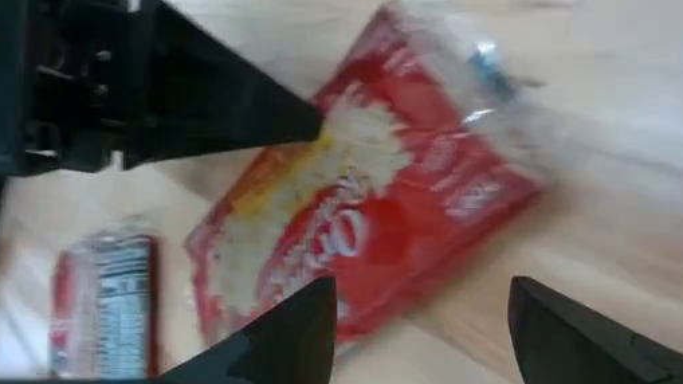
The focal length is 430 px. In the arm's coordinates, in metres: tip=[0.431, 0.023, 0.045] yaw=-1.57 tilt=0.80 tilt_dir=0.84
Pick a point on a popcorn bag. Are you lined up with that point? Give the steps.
Popcorn bag: pixel (366, 206)
Going straight down, the gripper lands at: (495, 290)
Error right in the picture ≈ -0.047 m
Error up in the picture ≈ 0.032 m
Picture right, in the arm's axes = (cos(yaw), sin(yaw)) = (cos(-1.57), sin(-1.57)) = (0.001, -1.000)
Picture up, in the arm's axes = (-sin(yaw), cos(yaw)) = (1.000, 0.001)
Move = error right × picture right + error up × picture up = -0.047 × (0.001, -1.000) + 0.032 × (1.000, 0.001) = (0.032, 0.047) m
Target = tip + move = (0.431, 0.023) + (0.032, 0.047) = (0.463, 0.070) m
Distance to move = √(0.032² + 0.047²) = 0.057 m
Lined up (within 0.02 m)? 0.057 ≥ 0.02, so no
